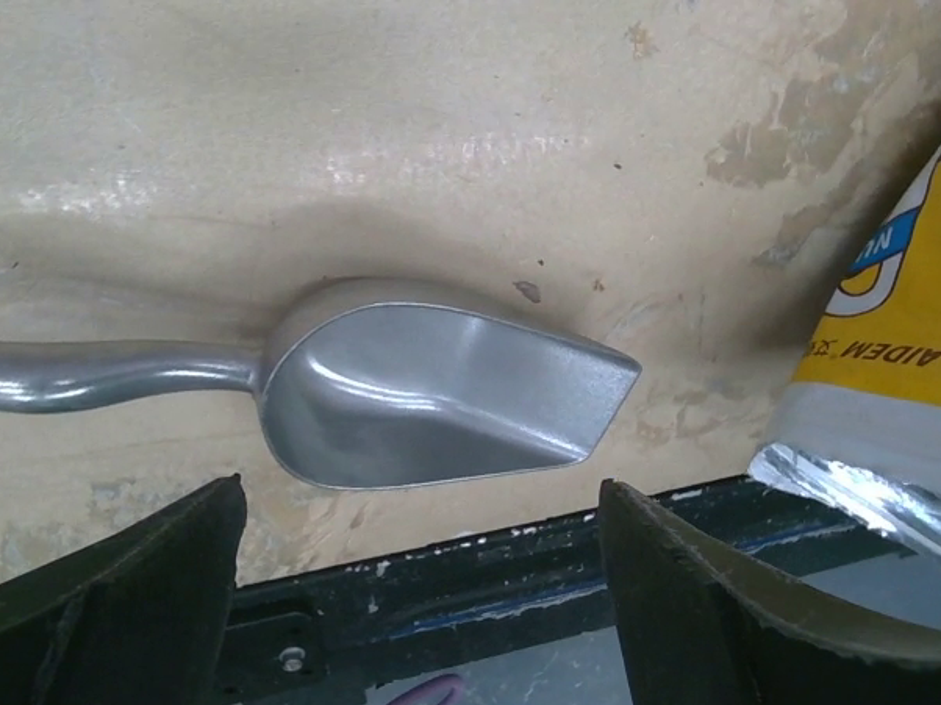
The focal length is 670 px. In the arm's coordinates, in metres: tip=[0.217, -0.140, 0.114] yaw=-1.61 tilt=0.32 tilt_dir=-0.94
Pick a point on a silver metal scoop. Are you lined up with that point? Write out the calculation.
Silver metal scoop: at (416, 391)
Spot straight below the gripper: (367, 317)
Offset right in the image ~ 0.016 m
Offset up in the image ~ -0.037 m
Image right, in the arm's axes = (cos(yaw), sin(yaw)) = (cos(-1.61), sin(-1.61)) = (-0.039, -0.999)
Image up, in the arm's axes = (-sin(yaw), cos(yaw)) = (0.999, -0.039)
Move = offset right * image right + offset up * image up = 0.016 * (-0.039, -0.999) + (-0.037) * (0.999, -0.039) = (-0.038, -0.015) m
Target = tip + move = (0.217, -0.140) + (-0.038, -0.015) = (0.179, -0.155) m
Distance to move = sqrt((-0.038)**2 + (-0.015)**2) = 0.041 m
Lined up (within 0.02 m)? 0.041 >= 0.02, so no
